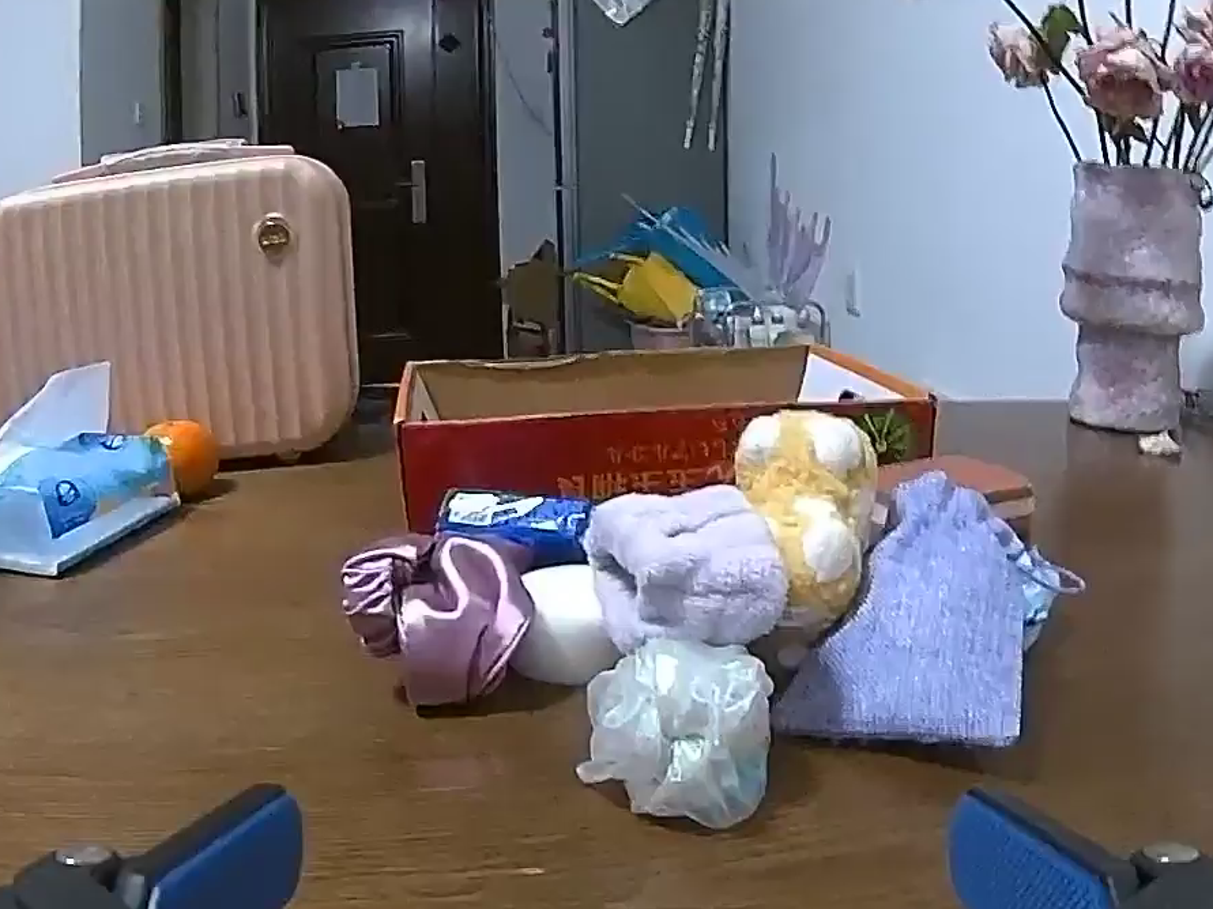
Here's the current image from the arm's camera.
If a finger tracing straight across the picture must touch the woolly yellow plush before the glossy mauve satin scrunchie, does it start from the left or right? right
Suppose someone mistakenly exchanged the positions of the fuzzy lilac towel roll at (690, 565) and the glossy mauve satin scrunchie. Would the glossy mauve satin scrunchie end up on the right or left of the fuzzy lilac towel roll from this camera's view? right
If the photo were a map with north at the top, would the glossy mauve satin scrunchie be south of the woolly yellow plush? yes
